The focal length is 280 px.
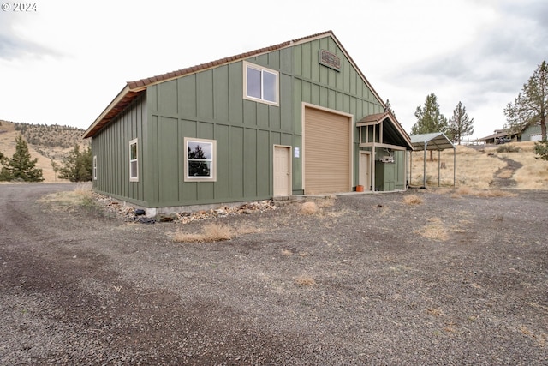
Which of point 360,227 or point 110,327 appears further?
point 360,227

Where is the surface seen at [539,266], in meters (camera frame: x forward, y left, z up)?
(4.23, -4.07, -1.27)

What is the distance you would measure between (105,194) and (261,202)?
29.4 feet

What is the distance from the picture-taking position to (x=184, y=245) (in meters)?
5.56

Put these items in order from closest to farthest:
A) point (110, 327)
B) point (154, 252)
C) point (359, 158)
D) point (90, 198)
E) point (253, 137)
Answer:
point (110, 327)
point (154, 252)
point (253, 137)
point (90, 198)
point (359, 158)

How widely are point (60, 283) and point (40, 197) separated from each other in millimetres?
11853

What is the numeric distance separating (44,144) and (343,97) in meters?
71.1

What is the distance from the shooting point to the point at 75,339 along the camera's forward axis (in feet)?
7.57

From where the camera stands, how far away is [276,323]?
2.58m

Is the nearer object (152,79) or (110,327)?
(110,327)

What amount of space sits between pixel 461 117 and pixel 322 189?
1710 inches

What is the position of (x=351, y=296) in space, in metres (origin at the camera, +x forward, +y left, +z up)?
(3.22, -0.90, -1.32)

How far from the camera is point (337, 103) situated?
1396cm

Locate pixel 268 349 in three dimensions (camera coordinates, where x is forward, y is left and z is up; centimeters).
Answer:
(218, 4, -131)

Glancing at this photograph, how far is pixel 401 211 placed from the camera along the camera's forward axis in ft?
30.4

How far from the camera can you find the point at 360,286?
3498mm

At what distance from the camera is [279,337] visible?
2.35 m

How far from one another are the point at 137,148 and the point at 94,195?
7.86 meters

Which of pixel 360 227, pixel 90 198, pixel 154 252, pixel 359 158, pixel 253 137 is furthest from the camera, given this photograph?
pixel 359 158

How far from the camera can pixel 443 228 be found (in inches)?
269

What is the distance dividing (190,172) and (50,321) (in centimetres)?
657

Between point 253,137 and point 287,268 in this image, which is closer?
point 287,268

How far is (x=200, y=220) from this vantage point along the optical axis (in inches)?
335
